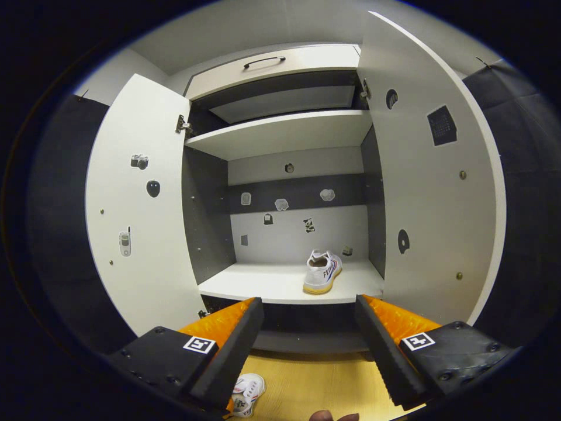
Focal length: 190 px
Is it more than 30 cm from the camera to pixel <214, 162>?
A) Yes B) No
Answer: A
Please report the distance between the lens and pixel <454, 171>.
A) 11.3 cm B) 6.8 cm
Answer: A
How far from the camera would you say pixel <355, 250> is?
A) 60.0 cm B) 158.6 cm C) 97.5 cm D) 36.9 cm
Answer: A
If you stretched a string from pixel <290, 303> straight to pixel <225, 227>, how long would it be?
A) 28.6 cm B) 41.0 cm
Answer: B
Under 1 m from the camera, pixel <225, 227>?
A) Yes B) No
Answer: A
